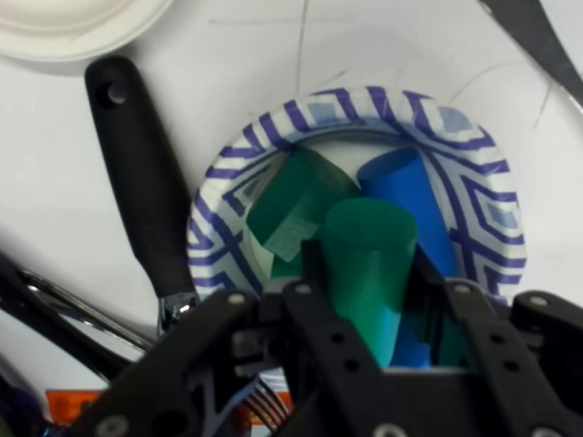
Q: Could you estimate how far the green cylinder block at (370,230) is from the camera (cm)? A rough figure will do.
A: Roughly 15 cm.
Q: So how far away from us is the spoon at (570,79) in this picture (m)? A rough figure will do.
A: Maybe 0.20 m.
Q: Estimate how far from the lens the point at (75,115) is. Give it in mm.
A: Maybe 220 mm.
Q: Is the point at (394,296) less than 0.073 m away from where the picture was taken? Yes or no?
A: No
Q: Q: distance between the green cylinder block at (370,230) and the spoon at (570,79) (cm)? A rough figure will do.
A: 13 cm
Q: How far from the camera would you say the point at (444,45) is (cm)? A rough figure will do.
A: 20 cm or so.
